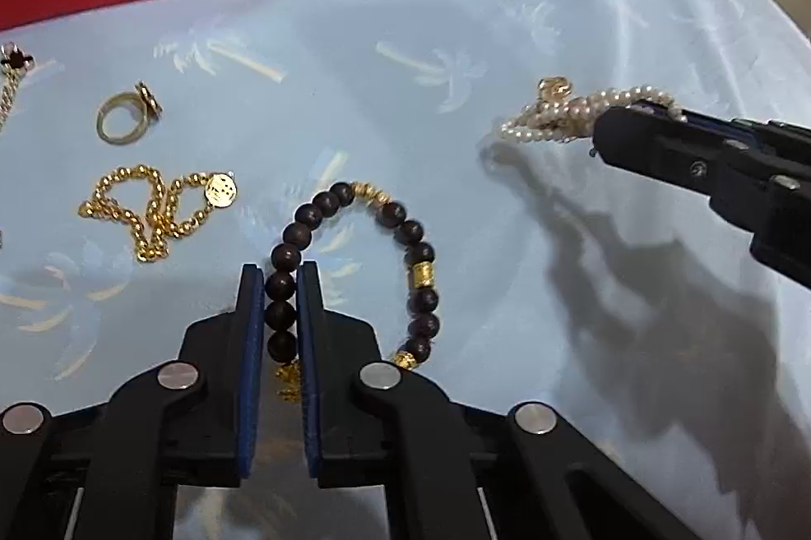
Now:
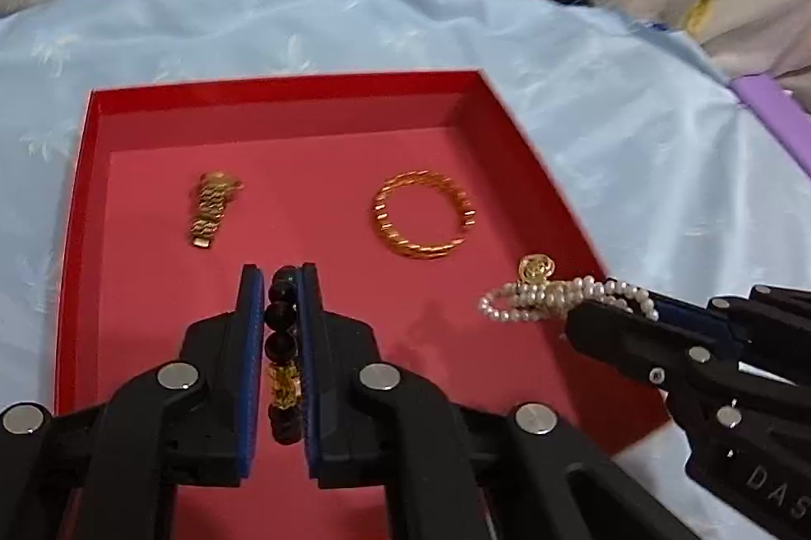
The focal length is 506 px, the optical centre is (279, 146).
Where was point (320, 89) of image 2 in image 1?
out of view
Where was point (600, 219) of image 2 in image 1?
out of view
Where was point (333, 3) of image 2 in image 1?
out of view
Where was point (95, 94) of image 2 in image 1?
out of view
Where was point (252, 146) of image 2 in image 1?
out of view
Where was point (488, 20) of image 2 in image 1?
out of view
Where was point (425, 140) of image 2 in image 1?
out of view
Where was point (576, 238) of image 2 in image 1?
out of view
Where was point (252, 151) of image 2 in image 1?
out of view
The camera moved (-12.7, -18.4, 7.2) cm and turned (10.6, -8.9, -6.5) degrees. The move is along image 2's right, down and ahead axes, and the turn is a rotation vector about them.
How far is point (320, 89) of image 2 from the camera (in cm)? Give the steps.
In image 1: out of view, so can't triangulate
Estimated depth ≈ 29.6 cm
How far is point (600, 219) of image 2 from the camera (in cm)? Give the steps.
In image 1: out of view, so can't triangulate
Estimated depth ≈ 28.0 cm
